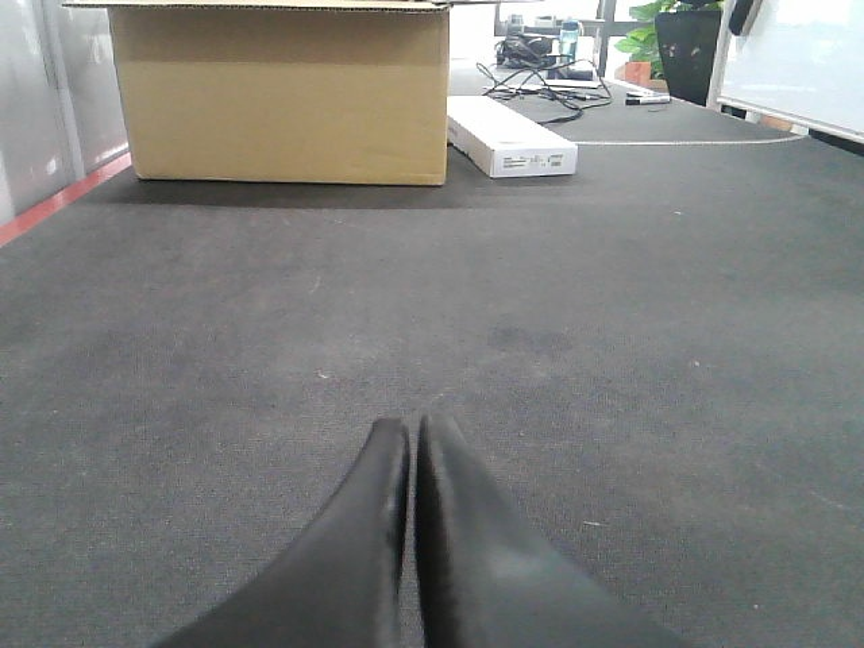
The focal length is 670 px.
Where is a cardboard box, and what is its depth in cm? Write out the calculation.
Position in the image: (284, 91)
Edge pixels: (122, 92), (446, 92)
Apparent span = 446 - 122 = 324 px
True span ≈ 44.4 cm
Depth = focal length × true span / apparent span = 670 × 44.4 / 324 = 91.8 cm
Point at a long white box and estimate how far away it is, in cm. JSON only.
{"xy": [508, 145], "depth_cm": 104.3}
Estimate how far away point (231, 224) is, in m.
0.800
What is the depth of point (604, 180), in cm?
102.3
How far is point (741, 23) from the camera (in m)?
1.589
